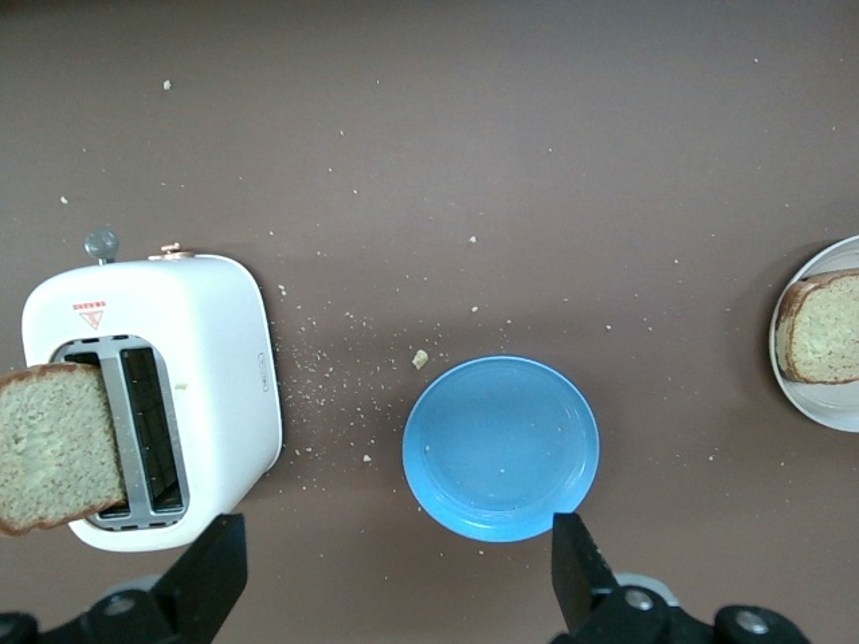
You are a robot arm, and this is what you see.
### For the fingers to point straight at the toaster seen at x=171, y=322, how much horizontal and vertical travel is needed (cm)? Reply in plain English.
The lateral and vertical move bringing the gripper in line with the toaster seen at x=171, y=322 is 17.9 cm left and 4.8 cm up.

### How far does the TCP still need to travel forward to reach the level of the blue plate seen at x=502, y=436 (cm)? Reply in plain English.
Counting only the direction the gripper points, the blue plate seen at x=502, y=436 is ahead of the jaw tips by 37.1 cm.

### Where's the blue plate seen at x=502, y=436 relative to the claw, left or right? Reply in plain English.
In this image, the blue plate seen at x=502, y=436 sits on the gripper's right.

### Hey, is the bread slice seen at x=61, y=476 within 50 cm of your fingertips right now?
Yes

### Compute the distance along the gripper's forward axis from the finger tips to the toaster seen at x=171, y=322. (in cm) Reply in plain English.
The gripper's remaining advance to be level with the toaster seen at x=171, y=322 is 21.1 cm.

